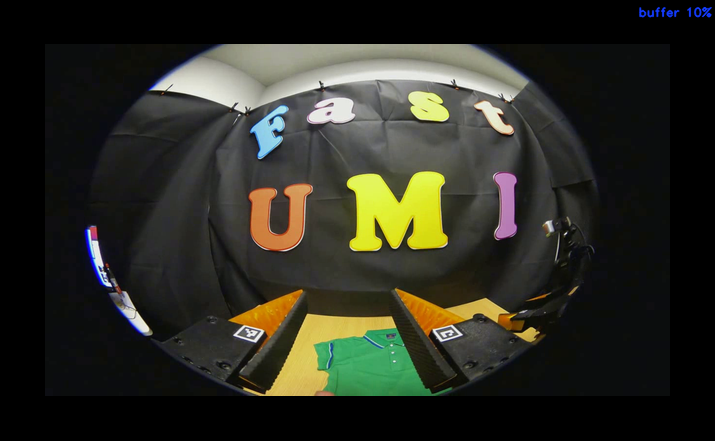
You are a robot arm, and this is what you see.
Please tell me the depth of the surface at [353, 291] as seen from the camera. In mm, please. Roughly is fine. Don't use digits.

Four hundred seventy-two millimetres

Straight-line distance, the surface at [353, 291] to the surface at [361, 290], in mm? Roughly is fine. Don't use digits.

Thirty-two millimetres

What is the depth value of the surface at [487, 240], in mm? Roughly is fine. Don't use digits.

Four hundred twelve millimetres

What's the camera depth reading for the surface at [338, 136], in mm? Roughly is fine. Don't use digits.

Four hundred ninety-six millimetres

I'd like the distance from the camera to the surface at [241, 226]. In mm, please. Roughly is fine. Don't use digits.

Five hundred seven millimetres

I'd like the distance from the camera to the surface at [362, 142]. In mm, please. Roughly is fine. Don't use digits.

Four hundred eighty-two millimetres

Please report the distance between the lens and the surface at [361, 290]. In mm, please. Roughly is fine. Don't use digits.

Four hundred sixty-nine millimetres

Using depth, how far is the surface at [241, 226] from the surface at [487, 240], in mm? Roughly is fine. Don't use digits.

Nine hundred forty-nine millimetres

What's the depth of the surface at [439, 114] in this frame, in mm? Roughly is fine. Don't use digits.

Four hundred forty-two millimetres

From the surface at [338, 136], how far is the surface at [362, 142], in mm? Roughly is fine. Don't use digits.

Ninety-seven millimetres

